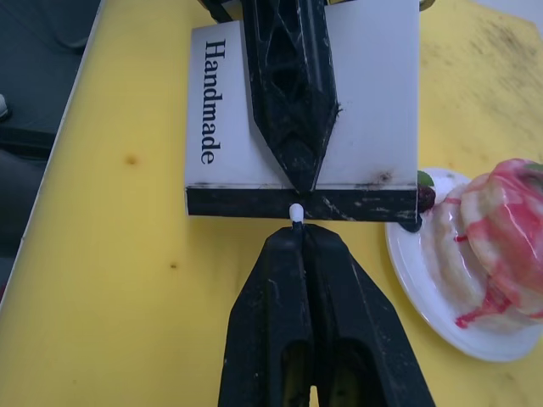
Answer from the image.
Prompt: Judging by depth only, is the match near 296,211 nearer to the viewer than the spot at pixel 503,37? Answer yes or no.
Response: yes

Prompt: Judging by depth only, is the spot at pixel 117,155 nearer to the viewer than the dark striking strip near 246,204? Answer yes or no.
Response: no

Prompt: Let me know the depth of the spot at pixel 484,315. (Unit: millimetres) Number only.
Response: 175

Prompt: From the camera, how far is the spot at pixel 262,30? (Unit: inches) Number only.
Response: 4.2

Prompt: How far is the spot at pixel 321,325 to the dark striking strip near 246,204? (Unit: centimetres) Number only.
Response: 6.3

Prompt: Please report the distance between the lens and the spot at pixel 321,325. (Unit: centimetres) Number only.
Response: 6.4

